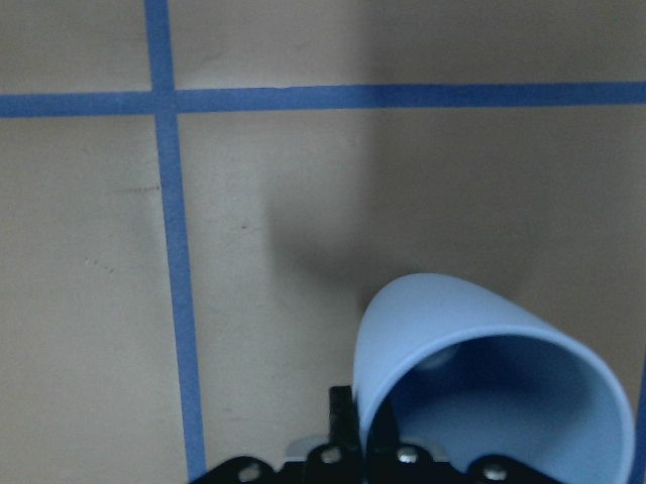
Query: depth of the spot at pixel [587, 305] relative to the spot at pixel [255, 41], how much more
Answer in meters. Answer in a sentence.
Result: The extra depth of the spot at pixel [587, 305] over the spot at pixel [255, 41] is 0.032 metres.
